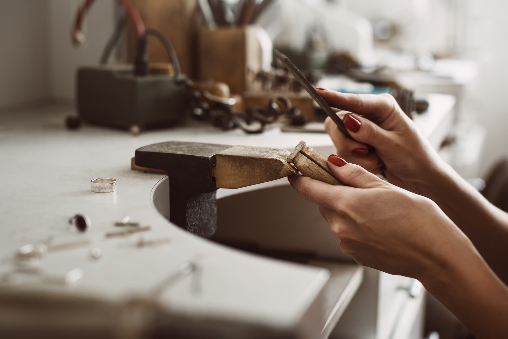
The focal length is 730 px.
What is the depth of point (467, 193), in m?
0.729
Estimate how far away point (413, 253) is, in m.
0.558
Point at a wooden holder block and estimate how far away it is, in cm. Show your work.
Location: (250, 166)
Opposite edges: (214, 170), (293, 167)
Span in pixels = √((293 − 214)² + (170 − 167)²) = 79 px
True span ≈ 6.5 cm
Depth = focal length × true span ÷ span in pixels = 730 × 6.5 ÷ 79 = 60.1 cm
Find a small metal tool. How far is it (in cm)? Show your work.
Location: (312, 92)
Opposite edges: (275, 49), (352, 137)
Span in pixels = √((352 − 275)² + (137 − 49)²) = 117 px
True span ≈ 9.8 cm
Depth = focal length × true span ÷ span in pixels = 730 × 9.8 ÷ 117 = 61.1 cm
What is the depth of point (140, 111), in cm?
84.6
